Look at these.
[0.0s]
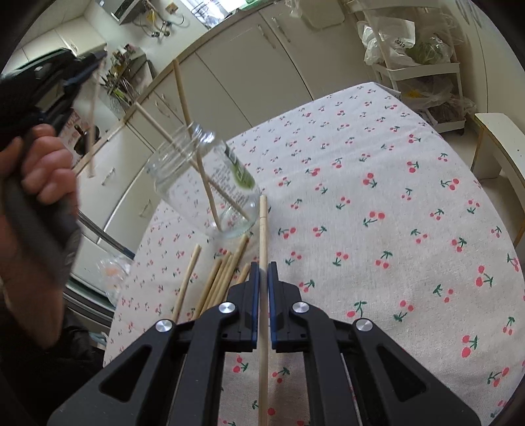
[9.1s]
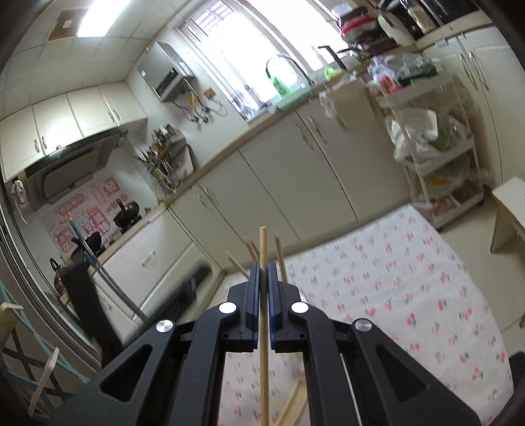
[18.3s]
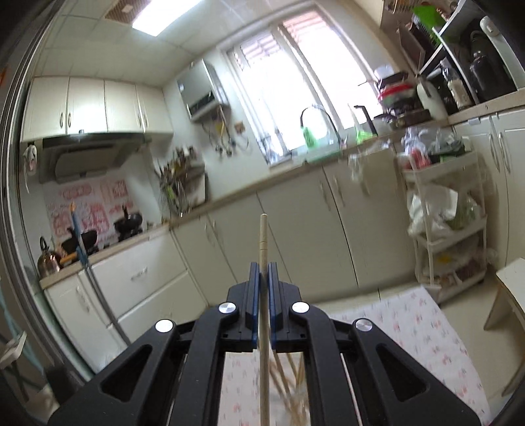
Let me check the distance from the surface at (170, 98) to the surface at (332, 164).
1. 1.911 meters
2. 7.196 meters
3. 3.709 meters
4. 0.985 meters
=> 1
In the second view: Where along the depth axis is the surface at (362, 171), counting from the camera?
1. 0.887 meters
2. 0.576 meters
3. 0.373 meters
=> 1
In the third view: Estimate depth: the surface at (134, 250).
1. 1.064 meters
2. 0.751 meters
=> 1
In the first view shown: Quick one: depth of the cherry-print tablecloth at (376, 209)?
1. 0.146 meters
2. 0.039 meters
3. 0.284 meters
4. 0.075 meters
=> 1
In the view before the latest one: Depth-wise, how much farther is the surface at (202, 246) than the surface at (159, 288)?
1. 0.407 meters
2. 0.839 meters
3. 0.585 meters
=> 1
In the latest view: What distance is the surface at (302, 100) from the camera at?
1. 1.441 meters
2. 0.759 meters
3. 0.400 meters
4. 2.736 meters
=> 1
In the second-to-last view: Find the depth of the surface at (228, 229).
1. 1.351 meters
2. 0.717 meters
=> 1
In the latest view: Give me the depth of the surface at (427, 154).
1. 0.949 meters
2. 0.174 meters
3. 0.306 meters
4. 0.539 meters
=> 4
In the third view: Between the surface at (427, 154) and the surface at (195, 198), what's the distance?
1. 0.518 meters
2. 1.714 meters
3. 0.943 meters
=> 2
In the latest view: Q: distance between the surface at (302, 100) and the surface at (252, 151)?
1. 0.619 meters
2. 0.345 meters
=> 1
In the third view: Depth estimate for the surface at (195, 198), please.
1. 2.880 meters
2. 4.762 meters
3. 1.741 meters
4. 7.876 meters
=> 3
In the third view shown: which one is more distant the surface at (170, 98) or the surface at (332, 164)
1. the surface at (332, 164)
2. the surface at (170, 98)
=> 2
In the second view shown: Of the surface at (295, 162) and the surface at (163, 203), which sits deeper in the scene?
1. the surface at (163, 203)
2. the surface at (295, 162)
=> 1
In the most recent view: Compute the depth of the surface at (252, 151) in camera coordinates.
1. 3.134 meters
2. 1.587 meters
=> 2
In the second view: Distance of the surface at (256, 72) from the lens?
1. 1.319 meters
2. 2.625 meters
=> 1
